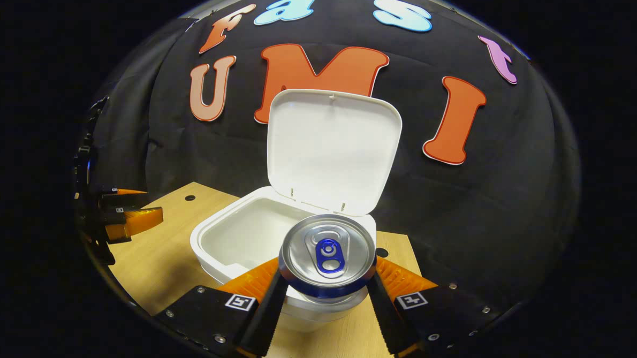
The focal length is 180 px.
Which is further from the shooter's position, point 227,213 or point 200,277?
point 200,277

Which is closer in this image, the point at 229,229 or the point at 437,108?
the point at 229,229

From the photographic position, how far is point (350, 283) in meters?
0.083

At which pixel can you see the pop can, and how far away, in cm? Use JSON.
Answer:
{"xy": [327, 253], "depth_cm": 9.6}

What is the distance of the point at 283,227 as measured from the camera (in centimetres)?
31.3

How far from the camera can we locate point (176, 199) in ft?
1.887

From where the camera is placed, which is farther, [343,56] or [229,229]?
[343,56]

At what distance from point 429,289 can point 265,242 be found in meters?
0.312

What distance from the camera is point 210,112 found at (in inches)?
20.03

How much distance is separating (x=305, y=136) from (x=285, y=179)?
9.0cm

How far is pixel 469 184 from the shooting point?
39.2 centimetres

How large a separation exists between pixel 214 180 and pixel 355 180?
2.265 feet

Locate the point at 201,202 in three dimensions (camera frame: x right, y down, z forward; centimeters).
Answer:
(-51.0, 11.1, 61.0)

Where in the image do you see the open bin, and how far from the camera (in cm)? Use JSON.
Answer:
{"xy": [231, 237], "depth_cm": 21.7}

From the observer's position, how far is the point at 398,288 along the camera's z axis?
77 millimetres

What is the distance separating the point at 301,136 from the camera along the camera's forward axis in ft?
0.796

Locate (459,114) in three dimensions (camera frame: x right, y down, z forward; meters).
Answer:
(0.376, -0.203, 0.312)

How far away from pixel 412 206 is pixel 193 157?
0.949 metres

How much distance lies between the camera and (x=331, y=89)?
0.385 m
